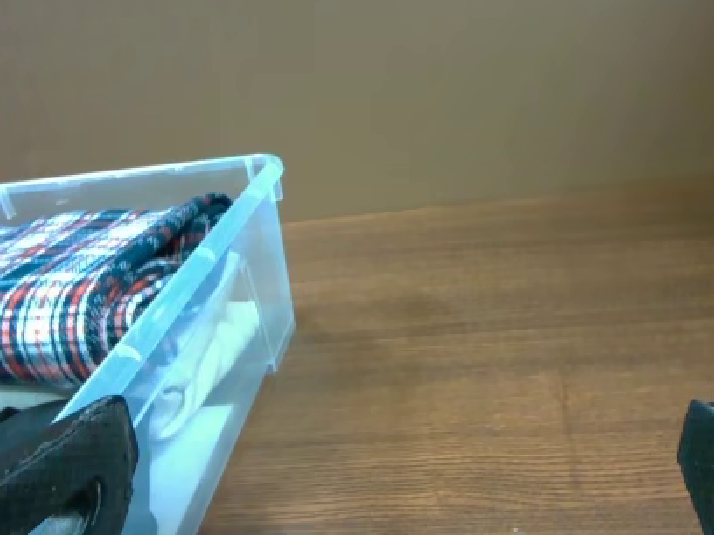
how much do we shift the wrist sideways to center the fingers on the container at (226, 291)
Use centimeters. 11.1 cm to the left
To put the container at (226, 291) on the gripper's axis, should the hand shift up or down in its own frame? down
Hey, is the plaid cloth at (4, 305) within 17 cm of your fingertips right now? no
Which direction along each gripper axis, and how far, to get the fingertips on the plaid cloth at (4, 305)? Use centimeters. 21.5 cm to the left, 8.9 cm down, 17.1 cm forward
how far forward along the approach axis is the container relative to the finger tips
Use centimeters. 20.0 cm
